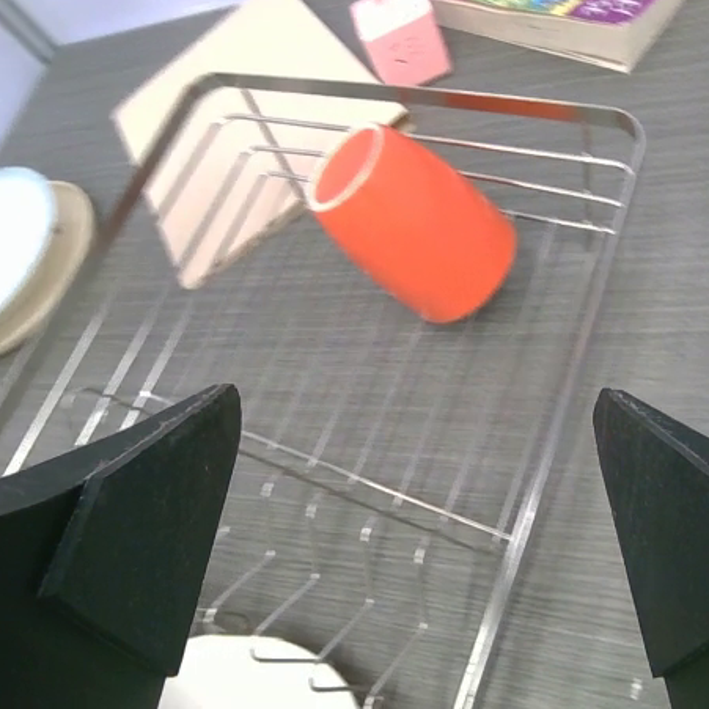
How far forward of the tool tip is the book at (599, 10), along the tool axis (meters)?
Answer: 0.389 meters.
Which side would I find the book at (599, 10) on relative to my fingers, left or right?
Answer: Right.
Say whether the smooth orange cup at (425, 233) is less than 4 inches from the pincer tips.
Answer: No.
